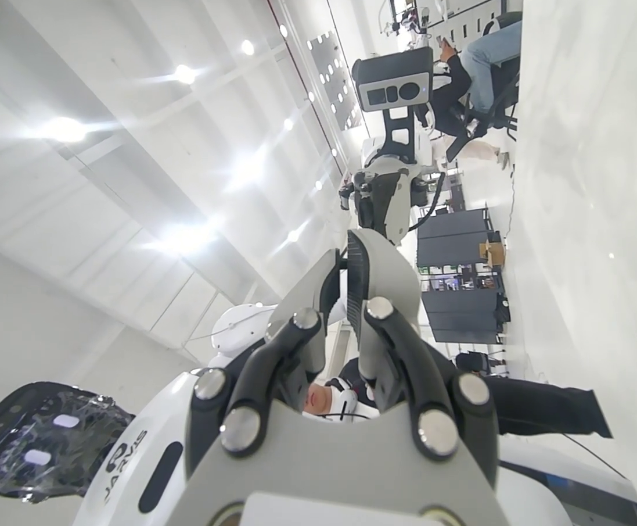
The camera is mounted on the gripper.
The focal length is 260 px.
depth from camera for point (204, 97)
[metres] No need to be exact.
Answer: about 4.37 m
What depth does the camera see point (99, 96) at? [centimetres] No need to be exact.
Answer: about 361 cm
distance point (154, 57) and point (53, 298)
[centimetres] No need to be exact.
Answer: about 362 cm
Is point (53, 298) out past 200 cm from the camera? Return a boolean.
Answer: true
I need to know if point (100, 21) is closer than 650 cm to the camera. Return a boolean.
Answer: true
